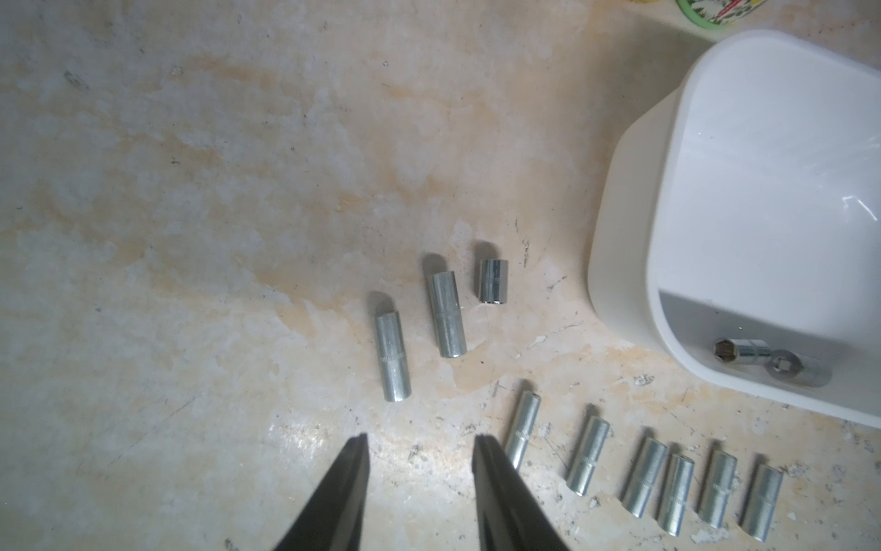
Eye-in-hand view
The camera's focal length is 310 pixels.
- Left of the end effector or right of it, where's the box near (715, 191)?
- To reach the box near (715, 191), the hand has to go right.
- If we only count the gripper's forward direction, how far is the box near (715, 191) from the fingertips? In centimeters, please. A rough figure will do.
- Ignoring sideways offset, the box near (715, 191) is ahead of the fingertips along the gripper's pointing direction by 16 centimeters.
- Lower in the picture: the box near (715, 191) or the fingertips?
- The fingertips are lower in the picture.
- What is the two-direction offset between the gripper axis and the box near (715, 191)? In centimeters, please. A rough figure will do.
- The sideways and vertical offset from the gripper's axis to the box near (715, 191) is 20 centimeters to the right and 4 centimeters up.
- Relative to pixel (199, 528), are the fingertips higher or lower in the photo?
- In the photo, the fingertips appear higher than pixel (199, 528).
